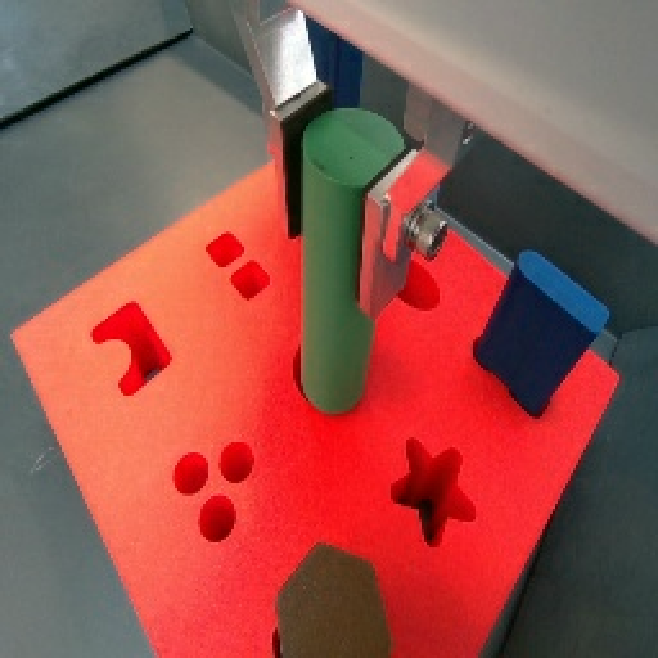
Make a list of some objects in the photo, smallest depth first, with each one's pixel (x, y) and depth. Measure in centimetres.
blue block: [543, 322], 17.6 cm
red shape sorting board: [196, 456], 18.3 cm
blue block: [337, 62], 20.2 cm

